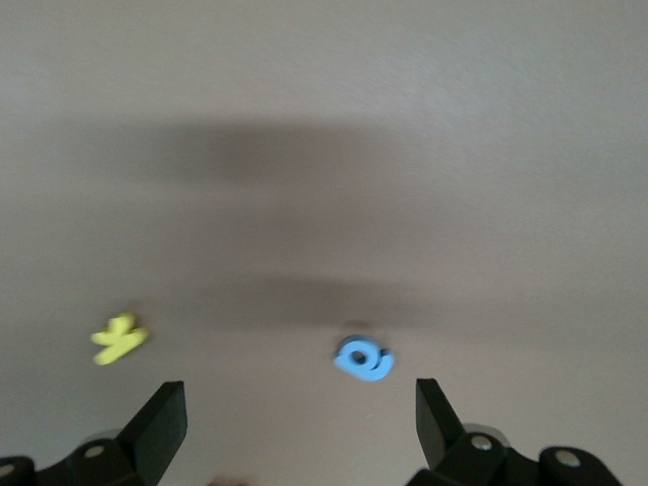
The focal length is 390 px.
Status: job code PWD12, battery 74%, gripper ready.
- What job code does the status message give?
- The job code is PWD12.
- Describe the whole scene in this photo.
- A plain greyish surface with soft shadows across it holds two small, brightly coloured pieces, one yellow and one blue, that look like toy letters. Two black gripper fingers with round metal fasteners reach in from the bottom corners. Part of a small brownish patch is just visible at the bottom edge.
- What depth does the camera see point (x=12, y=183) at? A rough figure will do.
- about 0.23 m
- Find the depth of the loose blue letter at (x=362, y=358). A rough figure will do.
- about 0.25 m
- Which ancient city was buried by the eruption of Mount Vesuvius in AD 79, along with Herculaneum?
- Pompeii
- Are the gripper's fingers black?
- Yes, they're black.
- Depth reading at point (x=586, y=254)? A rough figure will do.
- about 0.22 m
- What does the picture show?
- It shows a yellow piece and a blue piece, both letter-shaped, on a plain greyish surface in front of two black gripper fingers.
